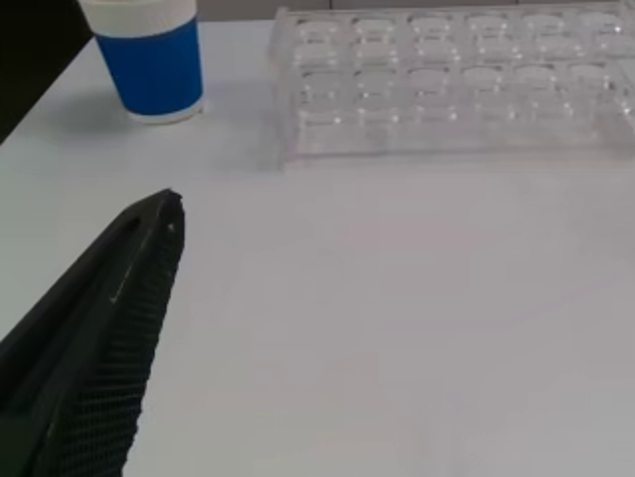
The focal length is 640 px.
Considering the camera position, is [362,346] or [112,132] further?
[112,132]

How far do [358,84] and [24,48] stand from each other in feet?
8.144

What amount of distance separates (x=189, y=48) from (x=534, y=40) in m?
0.229

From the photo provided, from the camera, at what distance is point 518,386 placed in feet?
0.900

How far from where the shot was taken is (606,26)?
15.27 inches

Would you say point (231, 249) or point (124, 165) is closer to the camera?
point (231, 249)

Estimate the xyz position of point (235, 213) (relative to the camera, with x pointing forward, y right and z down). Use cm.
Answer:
(38.6, -4.8, -1.5)

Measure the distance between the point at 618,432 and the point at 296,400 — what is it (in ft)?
0.442

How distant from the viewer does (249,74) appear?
0.528 m

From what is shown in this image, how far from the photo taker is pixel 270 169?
16.48 inches

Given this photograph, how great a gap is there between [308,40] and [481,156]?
0.132 metres

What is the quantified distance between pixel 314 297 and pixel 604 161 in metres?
0.212

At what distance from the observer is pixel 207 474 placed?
258 mm

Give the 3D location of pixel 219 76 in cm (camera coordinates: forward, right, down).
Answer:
(52.8, -7.8, -13.1)

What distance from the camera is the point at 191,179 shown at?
41.5 centimetres

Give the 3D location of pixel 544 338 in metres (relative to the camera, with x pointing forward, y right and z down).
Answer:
(0.293, 0.106, 0.047)

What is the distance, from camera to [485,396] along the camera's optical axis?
10.72 inches

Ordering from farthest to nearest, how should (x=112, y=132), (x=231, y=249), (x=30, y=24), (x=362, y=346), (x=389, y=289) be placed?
(x=30, y=24) > (x=112, y=132) > (x=231, y=249) > (x=389, y=289) > (x=362, y=346)

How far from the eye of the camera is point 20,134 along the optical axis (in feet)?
1.562

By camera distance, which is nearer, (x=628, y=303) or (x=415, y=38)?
(x=628, y=303)

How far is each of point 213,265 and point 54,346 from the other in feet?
0.875

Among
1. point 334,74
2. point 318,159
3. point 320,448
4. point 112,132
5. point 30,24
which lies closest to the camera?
point 320,448

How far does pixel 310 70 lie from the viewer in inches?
15.26
